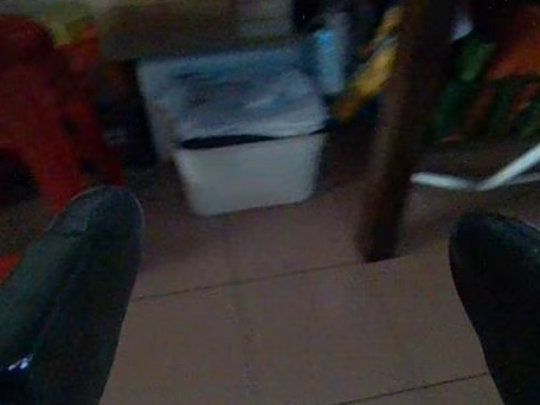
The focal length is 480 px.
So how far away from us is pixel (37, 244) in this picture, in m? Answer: The depth is 0.073m.
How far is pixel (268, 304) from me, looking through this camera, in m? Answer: Roughly 0.941m from the viewpoint.
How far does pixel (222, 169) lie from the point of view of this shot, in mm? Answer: Depth: 981mm.
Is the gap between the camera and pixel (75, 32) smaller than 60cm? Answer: nope
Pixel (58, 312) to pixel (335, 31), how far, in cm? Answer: About 100.9cm.
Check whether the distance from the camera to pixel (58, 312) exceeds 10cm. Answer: nope
